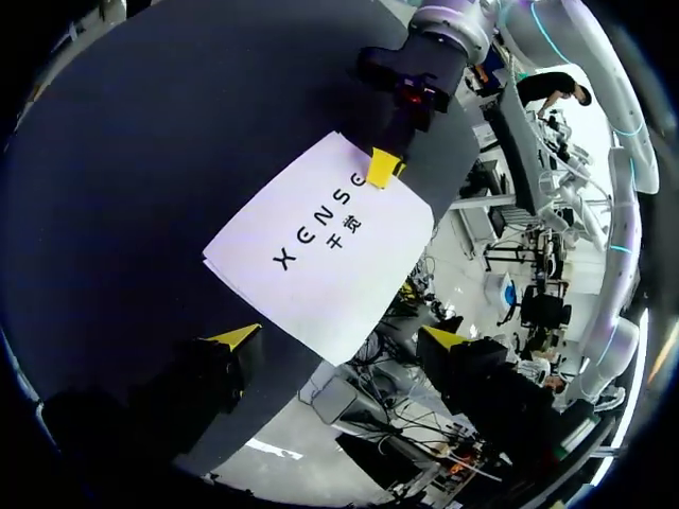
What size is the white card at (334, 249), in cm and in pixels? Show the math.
True span ≈ 15.7 cm
Edges: (260, 192), (394, 296)
Span in the image = √((394 - 260)² + (296 - 192)²) = 170 px
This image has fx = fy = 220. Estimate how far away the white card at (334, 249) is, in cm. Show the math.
Depth = focal length × true span / span in the image = 220 × 15.7 / 170 = 20.3 cm
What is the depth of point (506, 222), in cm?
158.6
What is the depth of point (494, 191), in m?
1.64
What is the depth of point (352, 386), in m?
0.91
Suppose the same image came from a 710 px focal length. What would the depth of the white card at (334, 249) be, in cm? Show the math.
Depth = focal length × true span / span in the image = 710 × 15.7 / 170 = 65.6 cm
